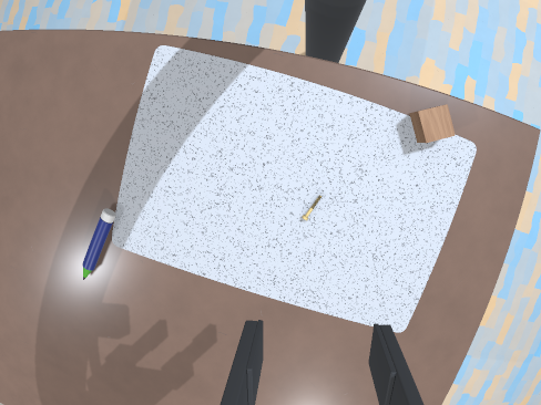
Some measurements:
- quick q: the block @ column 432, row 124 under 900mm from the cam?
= Yes.
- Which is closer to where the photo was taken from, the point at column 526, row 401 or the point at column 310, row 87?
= point at column 310, row 87
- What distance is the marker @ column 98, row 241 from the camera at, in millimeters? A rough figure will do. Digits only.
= 436
